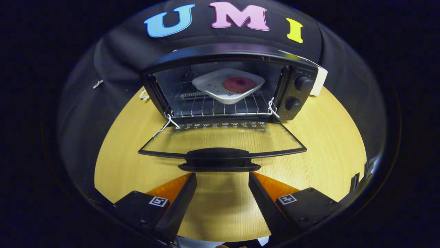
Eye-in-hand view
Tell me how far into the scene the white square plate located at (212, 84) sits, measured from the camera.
250 mm
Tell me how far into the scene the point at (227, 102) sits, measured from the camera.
209 mm
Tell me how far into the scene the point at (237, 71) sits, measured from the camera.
292 mm
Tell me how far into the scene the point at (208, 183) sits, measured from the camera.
190 mm
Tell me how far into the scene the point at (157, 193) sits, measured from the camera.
80 mm
